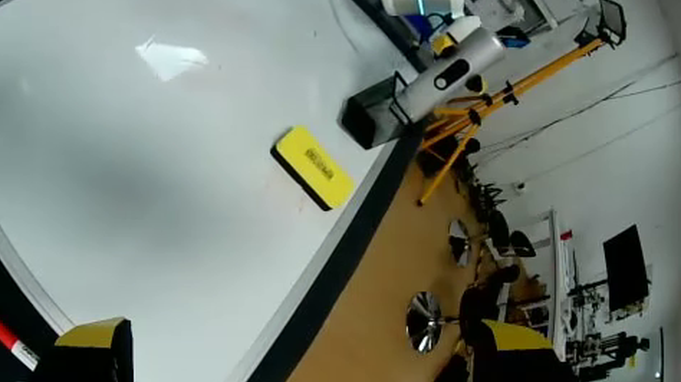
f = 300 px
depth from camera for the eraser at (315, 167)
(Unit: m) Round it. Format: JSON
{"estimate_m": 0.37}
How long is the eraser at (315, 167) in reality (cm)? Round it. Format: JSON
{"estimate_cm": 11}
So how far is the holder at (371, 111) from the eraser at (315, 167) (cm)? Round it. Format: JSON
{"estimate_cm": 14}
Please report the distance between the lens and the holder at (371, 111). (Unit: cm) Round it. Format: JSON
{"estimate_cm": 43}
